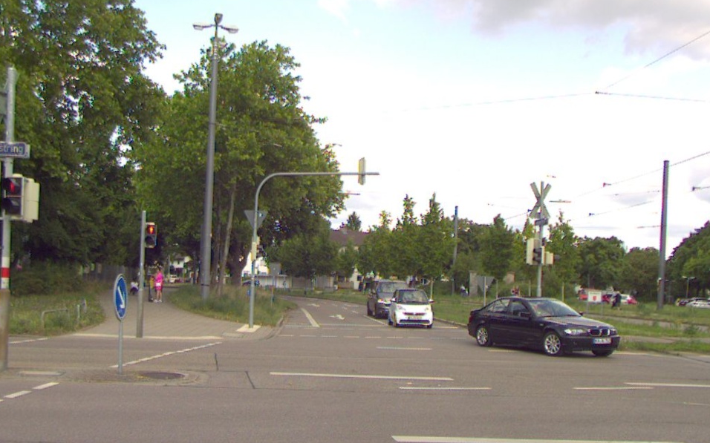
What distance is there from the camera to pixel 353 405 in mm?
8399

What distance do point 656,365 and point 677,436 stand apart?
801 centimetres

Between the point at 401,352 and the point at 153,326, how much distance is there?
8.30 metres

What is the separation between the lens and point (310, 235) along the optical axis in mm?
70010

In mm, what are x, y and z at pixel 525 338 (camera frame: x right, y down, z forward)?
(4214, 2853, 18980)

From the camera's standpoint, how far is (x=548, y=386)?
36.1 ft

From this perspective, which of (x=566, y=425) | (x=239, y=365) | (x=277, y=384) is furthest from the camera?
(x=239, y=365)

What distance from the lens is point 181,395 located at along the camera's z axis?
8375 mm

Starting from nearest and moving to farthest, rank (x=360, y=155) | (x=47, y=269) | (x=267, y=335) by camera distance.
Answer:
(x=267, y=335)
(x=360, y=155)
(x=47, y=269)

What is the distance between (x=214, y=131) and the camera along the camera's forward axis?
34.3 meters

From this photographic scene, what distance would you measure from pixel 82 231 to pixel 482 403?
31756mm

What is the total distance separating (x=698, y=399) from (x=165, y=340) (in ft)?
35.0

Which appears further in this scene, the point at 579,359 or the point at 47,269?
the point at 47,269

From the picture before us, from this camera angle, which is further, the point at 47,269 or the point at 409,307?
the point at 47,269

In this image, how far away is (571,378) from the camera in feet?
40.3

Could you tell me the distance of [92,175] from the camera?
42.2 m

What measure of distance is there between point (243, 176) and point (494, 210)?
3126 cm

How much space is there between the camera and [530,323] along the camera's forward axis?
1899cm

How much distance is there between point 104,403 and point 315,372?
13.7ft

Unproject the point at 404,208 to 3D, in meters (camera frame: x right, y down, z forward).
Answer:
(2.97, -0.75, 46.96)

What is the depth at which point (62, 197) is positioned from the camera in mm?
41568

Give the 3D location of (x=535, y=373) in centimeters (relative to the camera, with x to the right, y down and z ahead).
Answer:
(299, 246, 1263)

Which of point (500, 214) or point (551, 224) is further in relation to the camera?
point (500, 214)
